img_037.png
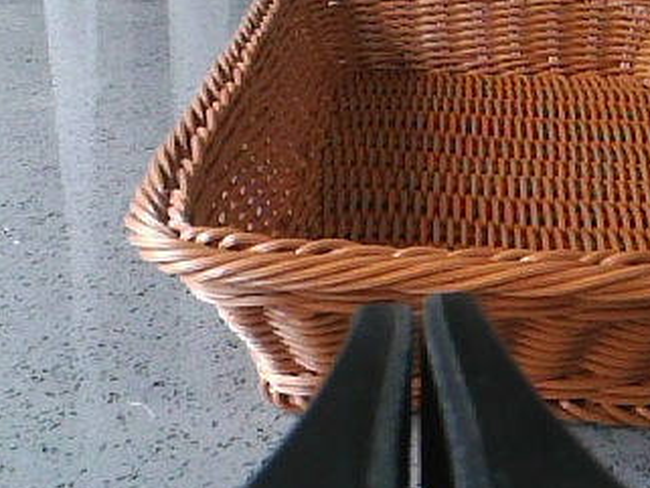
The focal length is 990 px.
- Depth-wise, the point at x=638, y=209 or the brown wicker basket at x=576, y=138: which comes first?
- The point at x=638, y=209.
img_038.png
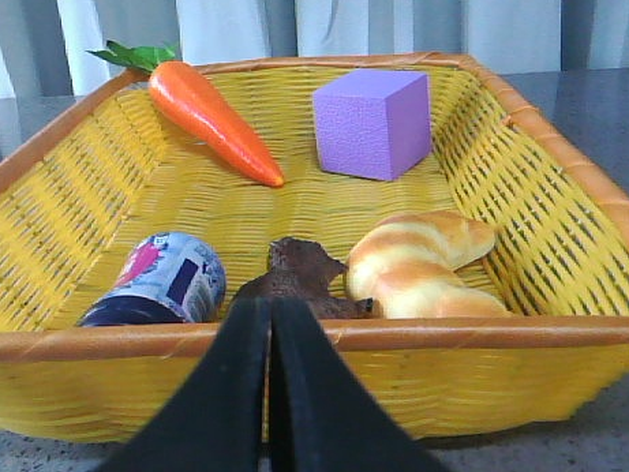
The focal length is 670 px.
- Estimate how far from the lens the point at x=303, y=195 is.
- About 44.9 cm.
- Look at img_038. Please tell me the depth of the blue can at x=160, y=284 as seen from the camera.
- About 26.1 cm.
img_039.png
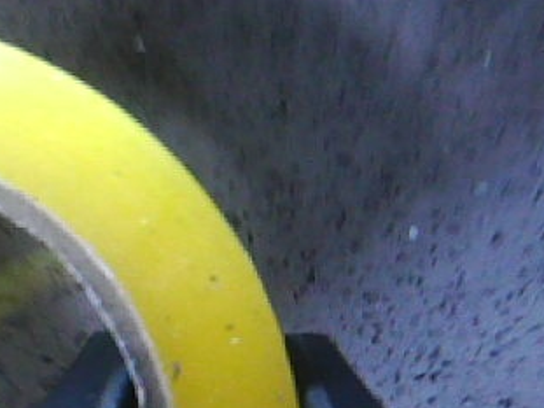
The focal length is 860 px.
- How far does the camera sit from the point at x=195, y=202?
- About 9.7 cm.
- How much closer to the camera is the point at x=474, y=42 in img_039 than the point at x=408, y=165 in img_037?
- 21.1 cm.
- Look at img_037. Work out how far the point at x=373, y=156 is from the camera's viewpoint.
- About 44.5 cm.
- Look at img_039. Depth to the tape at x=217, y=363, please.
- About 9.4 cm.
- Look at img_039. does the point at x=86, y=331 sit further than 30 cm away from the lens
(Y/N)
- N.
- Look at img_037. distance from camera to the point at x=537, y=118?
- About 48.0 cm.
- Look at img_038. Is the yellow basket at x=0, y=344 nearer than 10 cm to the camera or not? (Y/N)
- N.
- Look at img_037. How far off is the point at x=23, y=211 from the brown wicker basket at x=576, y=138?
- About 24.6 cm.
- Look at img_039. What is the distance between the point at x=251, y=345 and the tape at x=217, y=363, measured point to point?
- About 0.5 cm.
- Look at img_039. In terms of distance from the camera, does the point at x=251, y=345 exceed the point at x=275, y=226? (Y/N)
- N.
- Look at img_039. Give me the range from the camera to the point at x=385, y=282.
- About 21.0 cm.
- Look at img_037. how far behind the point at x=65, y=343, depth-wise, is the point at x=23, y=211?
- About 8.5 cm.
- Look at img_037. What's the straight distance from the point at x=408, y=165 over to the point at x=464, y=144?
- About 3.6 cm.
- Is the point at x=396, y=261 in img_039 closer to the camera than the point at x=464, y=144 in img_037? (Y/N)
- Y.
